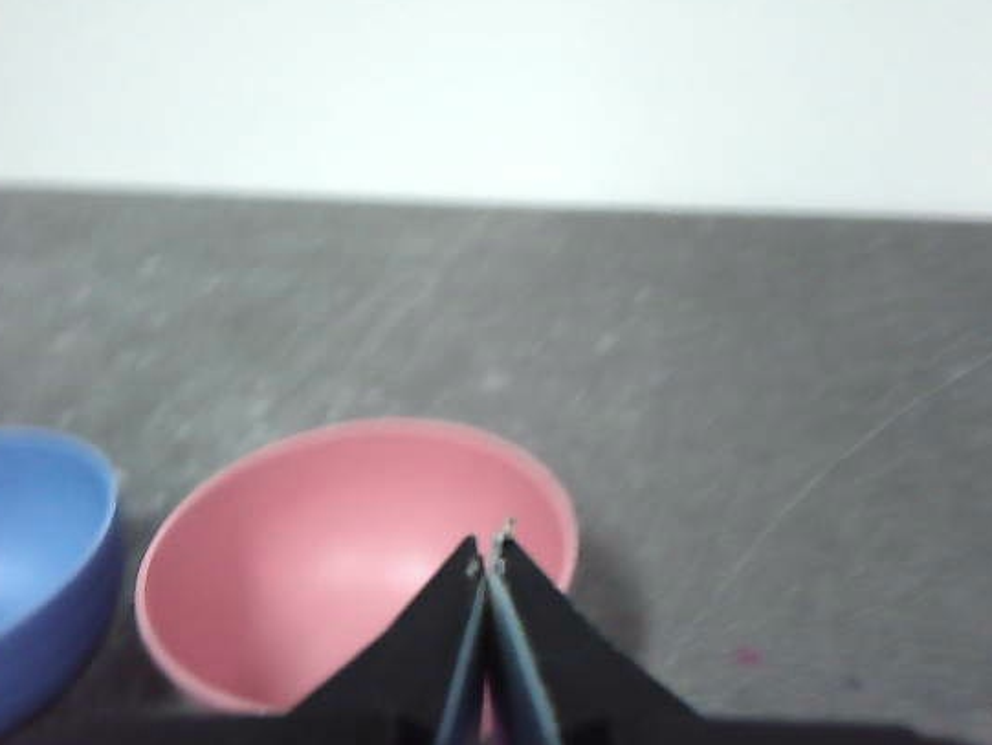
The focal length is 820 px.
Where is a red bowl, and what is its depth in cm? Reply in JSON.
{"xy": [283, 566], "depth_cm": 34.7}
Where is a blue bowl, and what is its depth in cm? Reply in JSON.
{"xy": [6, 555], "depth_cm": 37.0}
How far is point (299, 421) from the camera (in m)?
0.494
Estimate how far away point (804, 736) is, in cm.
5.8
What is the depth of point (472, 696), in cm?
10.4
